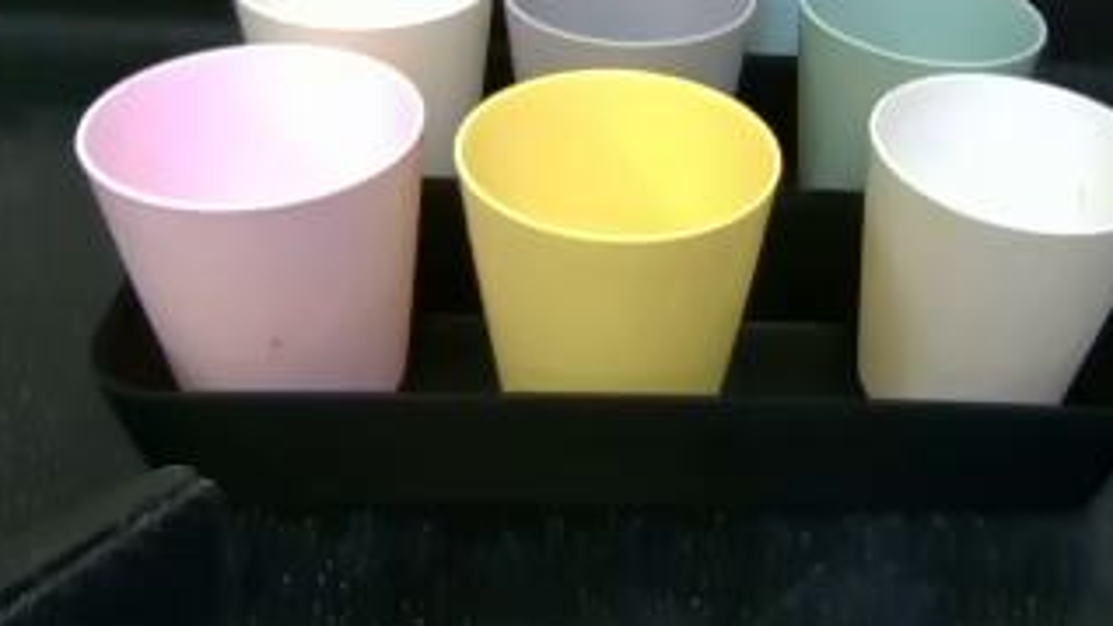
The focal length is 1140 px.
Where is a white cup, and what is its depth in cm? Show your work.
Position in the image: (1023, 180)
Opposite edges: (1008, 399), (1023, 81)
Apparent span = √((1023 - 1008)² + (399 - 81)²) = 318 px
True span ≈ 8.3 cm
Depth = focal length × true span / apparent span = 1140 × 8.3 / 318 = 29.8 cm
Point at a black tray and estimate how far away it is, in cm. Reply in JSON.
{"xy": [782, 442], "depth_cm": 26.7}
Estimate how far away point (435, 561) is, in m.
0.27
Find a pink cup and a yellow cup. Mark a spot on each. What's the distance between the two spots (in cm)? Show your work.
Pink cup: pixel (253, 141), depth ≈ 27.9 cm
Yellow cup: pixel (617, 159), depth ≈ 29.5 cm
Offset across the image ≈ 8.9 cm
Depth offset = 29.5 - 27.9 = 1.6 cm
Total distance = √(offset across the image² + depth offset²) = √(8.9² + 1.6²) = 9.0 cm
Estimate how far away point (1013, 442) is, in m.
0.27
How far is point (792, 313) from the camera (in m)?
0.34
